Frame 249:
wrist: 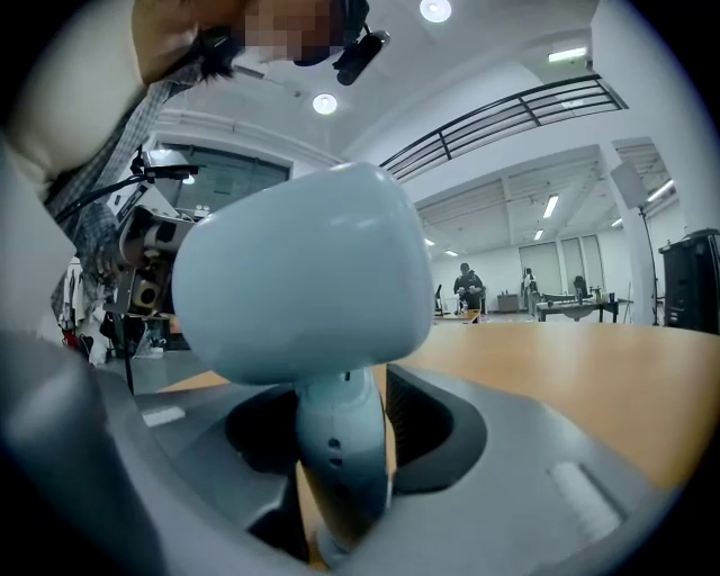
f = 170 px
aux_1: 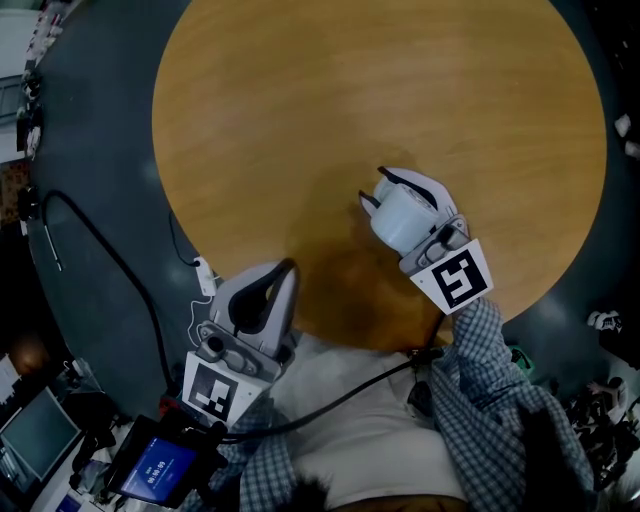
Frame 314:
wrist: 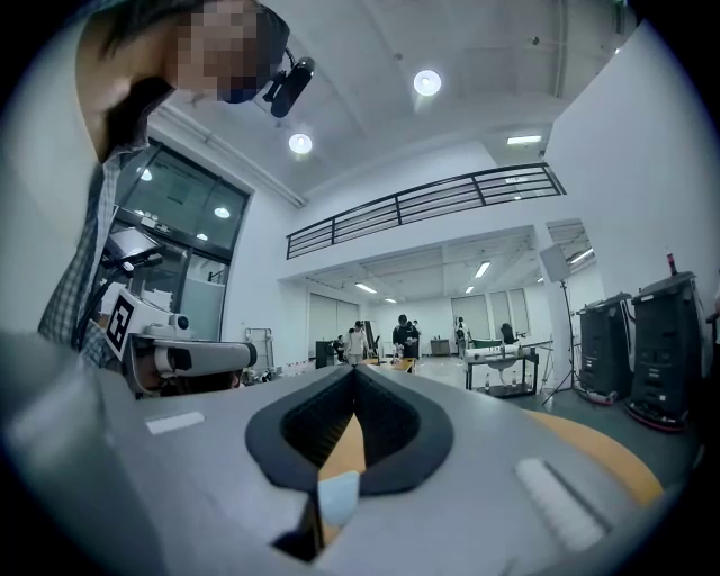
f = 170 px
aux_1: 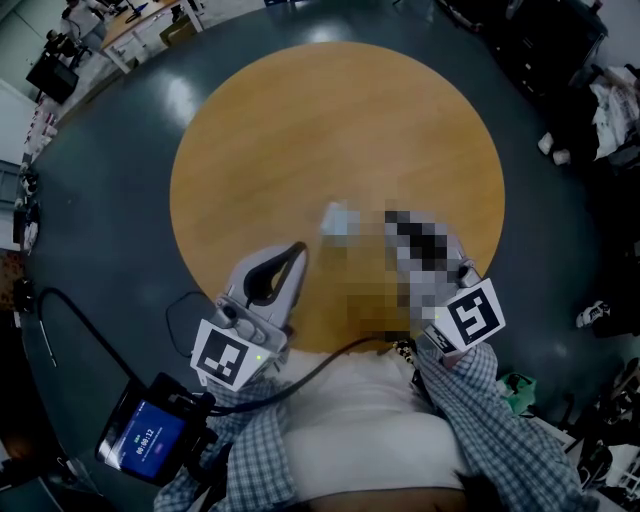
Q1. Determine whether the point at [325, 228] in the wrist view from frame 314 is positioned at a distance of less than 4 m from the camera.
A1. Yes.

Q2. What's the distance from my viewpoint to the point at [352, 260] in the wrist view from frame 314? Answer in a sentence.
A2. Looking through the camera, the point at [352, 260] in the wrist view from frame 314 is about 2.76 m away.

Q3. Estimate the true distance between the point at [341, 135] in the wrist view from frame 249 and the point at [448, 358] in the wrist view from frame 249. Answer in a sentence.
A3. The vector from the point at [341, 135] in the wrist view from frame 249 to the point at [448, 358] in the wrist view from frame 249 has a length of 4.59 m.

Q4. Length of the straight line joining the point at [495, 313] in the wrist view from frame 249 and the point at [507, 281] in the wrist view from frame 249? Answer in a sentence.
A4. The direct distance between the point at [495, 313] in the wrist view from frame 249 and the point at [507, 281] in the wrist view from frame 249 works out to 0.96 m.

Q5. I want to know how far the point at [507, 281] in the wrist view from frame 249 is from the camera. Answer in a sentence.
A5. The point at [507, 281] in the wrist view from frame 249 is at a depth of 3.88 m.

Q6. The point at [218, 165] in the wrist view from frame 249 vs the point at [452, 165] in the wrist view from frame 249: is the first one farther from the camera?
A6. Yes.

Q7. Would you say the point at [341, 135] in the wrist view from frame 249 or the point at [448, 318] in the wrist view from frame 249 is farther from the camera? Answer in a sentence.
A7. For the point at [341, 135] in the wrist view from frame 249 versus the point at [448, 318] in the wrist view from frame 249, the deeper object is the point at [341, 135] in the wrist view from frame 249.

